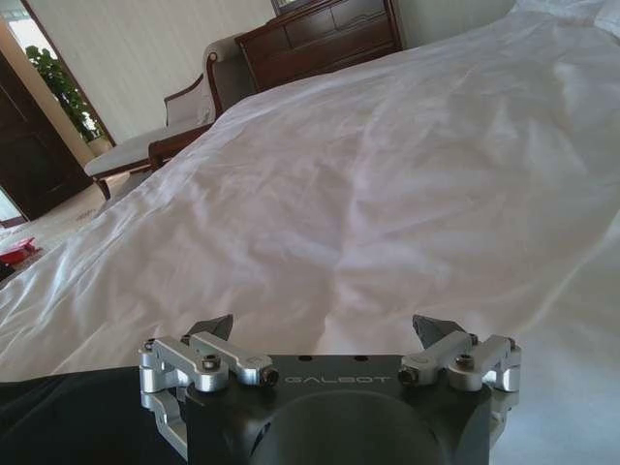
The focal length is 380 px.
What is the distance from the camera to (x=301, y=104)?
39.94 inches

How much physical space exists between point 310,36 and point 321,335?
109.96 inches

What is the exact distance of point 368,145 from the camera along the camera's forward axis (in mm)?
600

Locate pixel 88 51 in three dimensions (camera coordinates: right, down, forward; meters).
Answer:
(-2.132, -1.808, 3.696)

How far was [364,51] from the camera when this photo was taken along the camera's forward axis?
2.642 m

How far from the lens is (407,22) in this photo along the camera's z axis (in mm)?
2883

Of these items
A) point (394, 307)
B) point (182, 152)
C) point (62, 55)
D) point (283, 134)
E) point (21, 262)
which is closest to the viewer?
point (394, 307)

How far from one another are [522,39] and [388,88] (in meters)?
0.275

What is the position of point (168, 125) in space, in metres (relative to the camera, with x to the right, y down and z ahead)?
(-1.379, -1.105, 3.798)

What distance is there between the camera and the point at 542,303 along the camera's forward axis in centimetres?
26.3

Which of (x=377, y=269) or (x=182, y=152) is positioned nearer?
(x=377, y=269)

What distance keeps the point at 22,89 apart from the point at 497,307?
5.438 metres

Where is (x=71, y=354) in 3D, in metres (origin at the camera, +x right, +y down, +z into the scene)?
(-0.260, 0.132, 0.417)

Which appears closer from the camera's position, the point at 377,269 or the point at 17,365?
the point at 377,269

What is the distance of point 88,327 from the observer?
0.454 m

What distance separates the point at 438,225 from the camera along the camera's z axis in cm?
38.3

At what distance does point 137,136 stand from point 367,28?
275.7 centimetres

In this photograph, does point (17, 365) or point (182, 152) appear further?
point (182, 152)

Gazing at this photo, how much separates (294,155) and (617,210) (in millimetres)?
493

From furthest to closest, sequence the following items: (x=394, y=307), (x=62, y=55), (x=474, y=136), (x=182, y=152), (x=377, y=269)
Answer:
(x=62, y=55), (x=182, y=152), (x=474, y=136), (x=377, y=269), (x=394, y=307)

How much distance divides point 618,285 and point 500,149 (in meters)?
0.243

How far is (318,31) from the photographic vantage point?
2.650 metres

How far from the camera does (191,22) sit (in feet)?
10.826
